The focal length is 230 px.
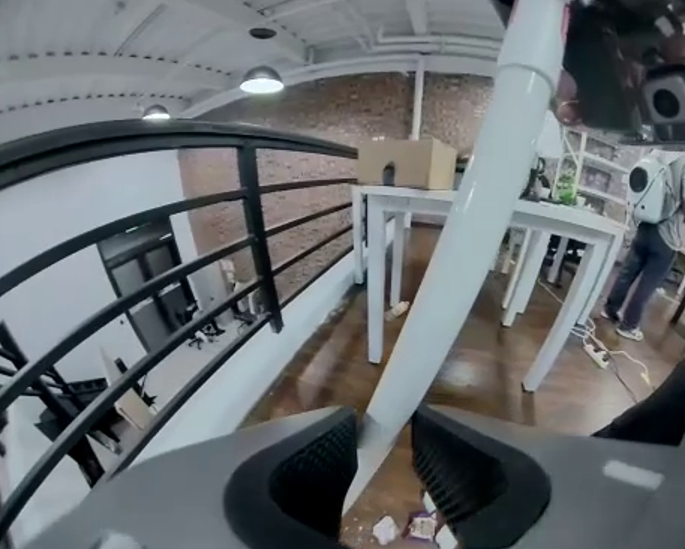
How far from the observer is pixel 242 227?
16.107ft

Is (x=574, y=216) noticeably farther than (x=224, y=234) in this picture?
No

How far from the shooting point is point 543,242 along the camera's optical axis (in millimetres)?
1022

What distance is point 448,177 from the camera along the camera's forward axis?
66.2 centimetres

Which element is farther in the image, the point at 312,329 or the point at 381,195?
the point at 312,329

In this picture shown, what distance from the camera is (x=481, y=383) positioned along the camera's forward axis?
2.661 feet

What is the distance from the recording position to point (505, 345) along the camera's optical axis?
998 millimetres

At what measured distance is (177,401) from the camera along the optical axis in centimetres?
58.0

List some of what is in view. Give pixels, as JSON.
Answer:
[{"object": "long white handle", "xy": [475, 219]}]

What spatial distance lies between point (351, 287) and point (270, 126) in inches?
146.61

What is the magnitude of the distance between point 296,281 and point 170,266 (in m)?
3.558

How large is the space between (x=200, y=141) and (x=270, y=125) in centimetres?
404.5

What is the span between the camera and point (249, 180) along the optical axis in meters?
0.793

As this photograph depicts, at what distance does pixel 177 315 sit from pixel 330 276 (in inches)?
226.46

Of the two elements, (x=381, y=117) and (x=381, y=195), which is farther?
(x=381, y=117)

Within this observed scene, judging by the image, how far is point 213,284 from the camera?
563.3 cm

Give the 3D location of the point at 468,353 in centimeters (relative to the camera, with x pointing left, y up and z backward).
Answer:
(-63.2, -39.5, -98.9)

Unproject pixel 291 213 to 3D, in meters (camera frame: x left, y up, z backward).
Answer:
(0.973, 1.155, -4.303)
